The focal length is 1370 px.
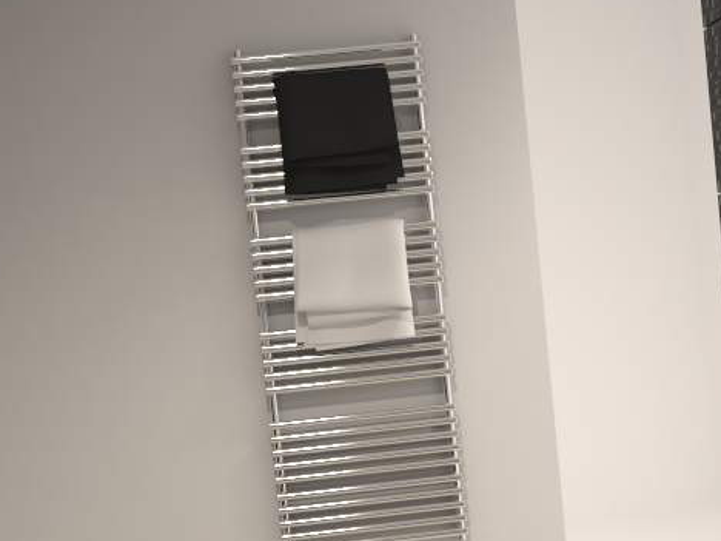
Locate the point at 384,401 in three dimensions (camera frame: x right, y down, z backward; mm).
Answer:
(61, 335, -3479)

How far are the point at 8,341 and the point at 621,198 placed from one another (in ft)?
12.5

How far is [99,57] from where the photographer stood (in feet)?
11.3

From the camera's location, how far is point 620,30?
21.4 ft

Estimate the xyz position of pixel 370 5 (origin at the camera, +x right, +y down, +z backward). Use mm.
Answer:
(26, -665, -3472)

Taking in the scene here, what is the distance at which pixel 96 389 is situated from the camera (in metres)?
3.44

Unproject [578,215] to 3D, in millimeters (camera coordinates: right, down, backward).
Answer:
(1043, -264, -6525)

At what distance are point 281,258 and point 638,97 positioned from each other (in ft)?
11.5

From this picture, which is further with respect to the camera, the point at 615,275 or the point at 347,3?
the point at 615,275

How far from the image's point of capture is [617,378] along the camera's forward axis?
6.54 m

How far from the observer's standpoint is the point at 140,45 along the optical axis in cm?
345

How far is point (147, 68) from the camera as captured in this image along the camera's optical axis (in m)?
3.45

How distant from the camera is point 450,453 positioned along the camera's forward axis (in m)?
3.47

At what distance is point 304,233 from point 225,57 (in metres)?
0.48

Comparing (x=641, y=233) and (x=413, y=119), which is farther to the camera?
(x=641, y=233)

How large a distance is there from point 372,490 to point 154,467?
553 millimetres

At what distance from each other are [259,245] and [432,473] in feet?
2.40

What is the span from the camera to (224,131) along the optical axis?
11.3 feet

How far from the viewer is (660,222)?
21.5ft

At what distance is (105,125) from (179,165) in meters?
0.21

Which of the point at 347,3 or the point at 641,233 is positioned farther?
the point at 641,233
